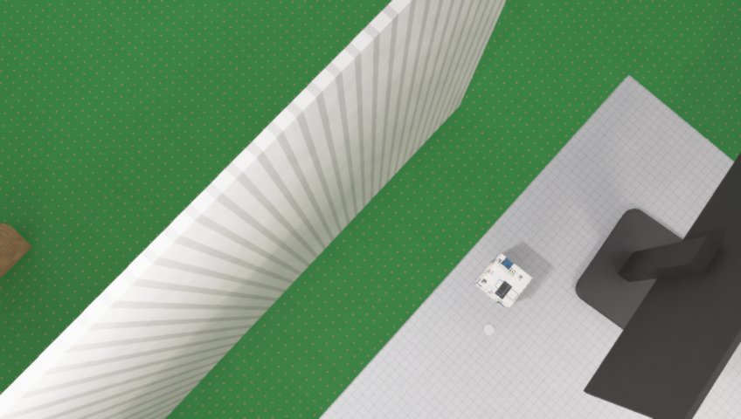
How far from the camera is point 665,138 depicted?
125.1 cm

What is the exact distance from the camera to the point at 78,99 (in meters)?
2.141

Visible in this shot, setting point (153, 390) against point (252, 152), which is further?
point (153, 390)

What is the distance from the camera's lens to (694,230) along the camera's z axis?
3.517 ft

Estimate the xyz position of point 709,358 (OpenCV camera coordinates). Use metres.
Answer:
(0.427, 0.187, 0.759)

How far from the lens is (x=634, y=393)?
874 millimetres

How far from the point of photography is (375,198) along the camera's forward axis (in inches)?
82.08

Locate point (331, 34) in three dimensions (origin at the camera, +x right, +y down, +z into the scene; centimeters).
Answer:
(-14.1, -63.4, 218.5)

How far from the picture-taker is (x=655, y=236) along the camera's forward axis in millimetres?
1207

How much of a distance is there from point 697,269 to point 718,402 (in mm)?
405

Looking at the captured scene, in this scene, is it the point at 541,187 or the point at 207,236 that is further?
the point at 541,187

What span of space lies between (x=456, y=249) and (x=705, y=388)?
4.384ft

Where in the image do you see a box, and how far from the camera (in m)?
[503,280], 1.136 m

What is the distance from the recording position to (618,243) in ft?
3.950

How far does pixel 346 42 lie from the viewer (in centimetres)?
218.0

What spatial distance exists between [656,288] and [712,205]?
0.596 ft

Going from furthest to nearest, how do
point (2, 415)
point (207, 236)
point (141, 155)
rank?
point (141, 155) → point (207, 236) → point (2, 415)

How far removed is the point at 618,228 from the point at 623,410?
353 millimetres
